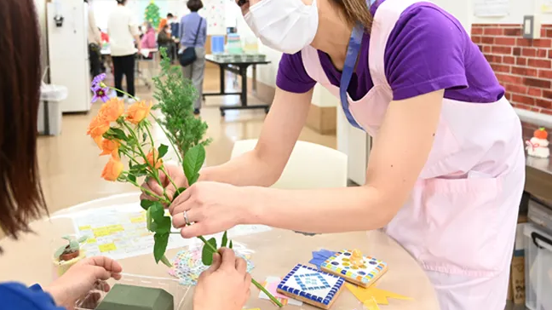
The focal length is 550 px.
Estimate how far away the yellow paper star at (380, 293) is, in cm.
122.3
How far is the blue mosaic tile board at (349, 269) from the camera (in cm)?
131.1
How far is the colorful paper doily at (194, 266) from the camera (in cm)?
139.5
